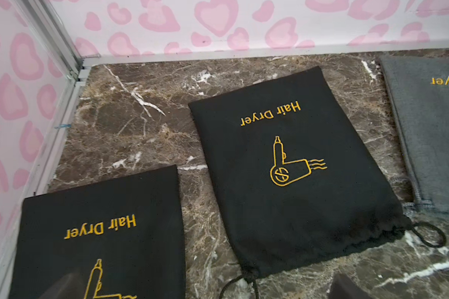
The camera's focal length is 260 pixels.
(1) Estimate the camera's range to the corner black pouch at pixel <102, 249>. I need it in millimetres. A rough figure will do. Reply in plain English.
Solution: In camera coordinates, the corner black pouch at pixel <102, 249> has a depth of 311 mm.
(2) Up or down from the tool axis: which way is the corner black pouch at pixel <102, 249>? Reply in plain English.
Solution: In the gripper's frame, pointing straight at the corner black pouch at pixel <102, 249> requires the gripper to move down.
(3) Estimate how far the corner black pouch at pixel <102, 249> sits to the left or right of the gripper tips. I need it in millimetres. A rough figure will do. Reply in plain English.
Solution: The side-to-side move that centers the gripper on the corner black pouch at pixel <102, 249> is 121 mm to the left.
